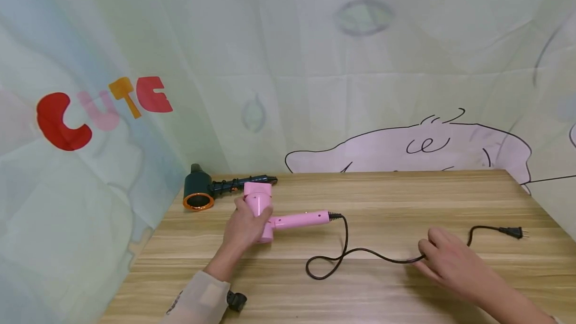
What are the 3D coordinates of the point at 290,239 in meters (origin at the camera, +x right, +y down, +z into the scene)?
(0.007, 0.209, 0.558)

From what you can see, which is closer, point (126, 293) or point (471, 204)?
point (126, 293)

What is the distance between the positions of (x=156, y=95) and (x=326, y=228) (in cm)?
54.9

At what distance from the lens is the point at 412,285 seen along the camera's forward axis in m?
0.45

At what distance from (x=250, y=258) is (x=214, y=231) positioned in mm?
130

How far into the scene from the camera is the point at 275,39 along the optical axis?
0.48m

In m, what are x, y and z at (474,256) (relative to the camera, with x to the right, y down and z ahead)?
(0.319, 0.179, 0.374)

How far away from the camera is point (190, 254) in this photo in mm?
548

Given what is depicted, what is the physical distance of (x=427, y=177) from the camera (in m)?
0.68

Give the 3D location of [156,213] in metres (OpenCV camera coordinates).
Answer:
(-0.338, 0.147, 0.618)

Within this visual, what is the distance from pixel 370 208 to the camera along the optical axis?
61.2cm

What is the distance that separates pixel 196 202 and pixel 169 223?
9.3cm

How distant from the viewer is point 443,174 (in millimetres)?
679

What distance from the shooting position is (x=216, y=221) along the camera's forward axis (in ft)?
2.04

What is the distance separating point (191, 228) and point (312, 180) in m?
0.36

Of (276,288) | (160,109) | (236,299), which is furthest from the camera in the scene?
(160,109)

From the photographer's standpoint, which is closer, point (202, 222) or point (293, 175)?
point (202, 222)

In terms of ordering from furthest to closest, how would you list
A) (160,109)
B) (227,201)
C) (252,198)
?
(227,201) > (160,109) > (252,198)

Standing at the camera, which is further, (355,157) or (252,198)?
(355,157)

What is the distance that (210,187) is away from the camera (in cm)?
64.9

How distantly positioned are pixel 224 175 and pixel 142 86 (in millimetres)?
337

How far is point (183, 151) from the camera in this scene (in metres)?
0.69

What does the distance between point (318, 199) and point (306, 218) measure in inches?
5.98
